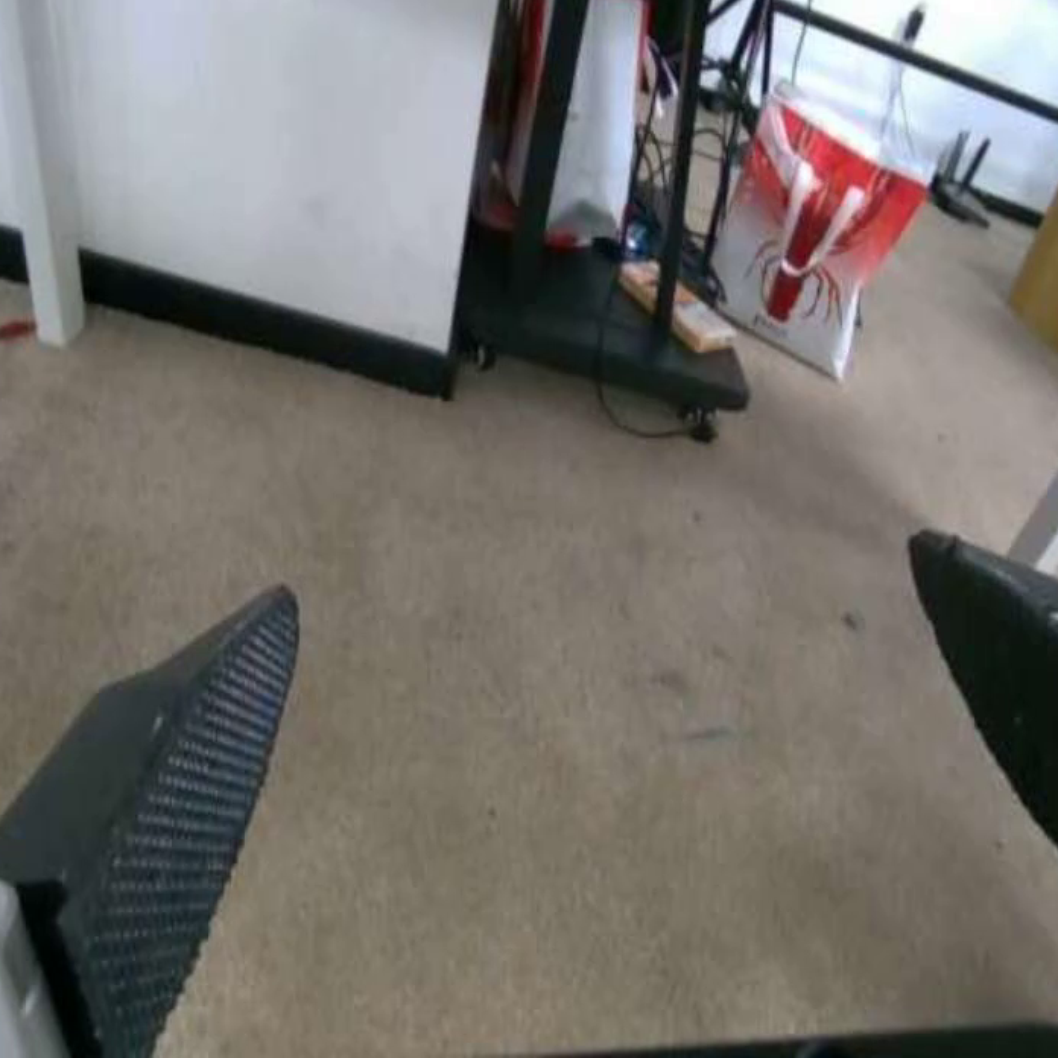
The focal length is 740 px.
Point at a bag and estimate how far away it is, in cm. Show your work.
Location: (823, 209)
Opposite edges: (734, 196), (879, 262)
Span in pixels = sqrt((879 - 734)^2 + (262 - 196)^2) = 159 px
Real span ≈ 25.6 cm
Depth = focal length * real span / span in pixels = 740 * 25.6 / 159 = 119.1 cm
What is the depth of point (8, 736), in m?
0.517
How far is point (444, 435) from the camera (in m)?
0.887
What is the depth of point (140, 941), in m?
0.075
